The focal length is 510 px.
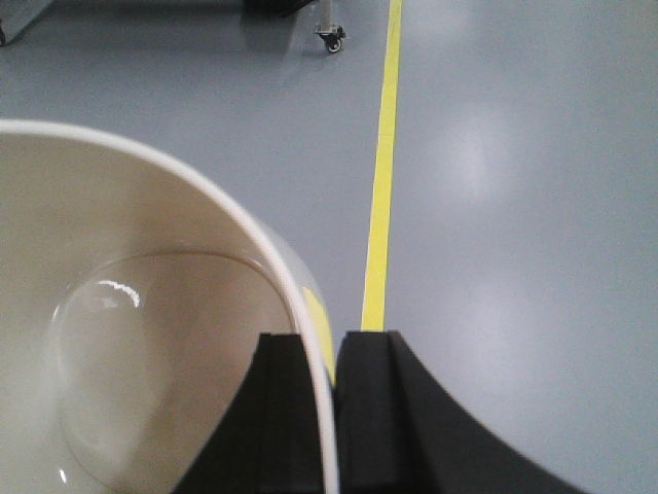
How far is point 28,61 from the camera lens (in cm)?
220.6

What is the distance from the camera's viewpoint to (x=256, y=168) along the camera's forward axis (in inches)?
66.94

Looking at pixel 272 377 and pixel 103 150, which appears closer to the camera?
pixel 272 377

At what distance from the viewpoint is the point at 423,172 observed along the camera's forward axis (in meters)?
1.632

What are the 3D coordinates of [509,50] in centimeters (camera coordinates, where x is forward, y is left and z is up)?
(207.9, -73.5, 72.9)

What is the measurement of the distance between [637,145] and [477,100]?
54.3 cm

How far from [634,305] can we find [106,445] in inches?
55.44

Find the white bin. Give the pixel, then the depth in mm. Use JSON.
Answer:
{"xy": [134, 340], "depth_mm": 210}

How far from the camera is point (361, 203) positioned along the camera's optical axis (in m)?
1.556

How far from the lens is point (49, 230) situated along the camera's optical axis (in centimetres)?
18.8

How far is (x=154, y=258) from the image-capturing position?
0.206 meters

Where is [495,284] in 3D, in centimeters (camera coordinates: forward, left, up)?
(136.7, -44.6, -14.6)

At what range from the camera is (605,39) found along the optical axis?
82.48 inches

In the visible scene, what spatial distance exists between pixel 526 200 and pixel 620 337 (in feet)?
1.566

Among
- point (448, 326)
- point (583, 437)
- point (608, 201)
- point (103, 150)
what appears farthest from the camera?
point (608, 201)

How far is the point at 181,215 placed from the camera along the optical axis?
180mm

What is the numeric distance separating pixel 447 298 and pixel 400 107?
2.711ft

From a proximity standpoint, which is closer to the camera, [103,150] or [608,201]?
[103,150]
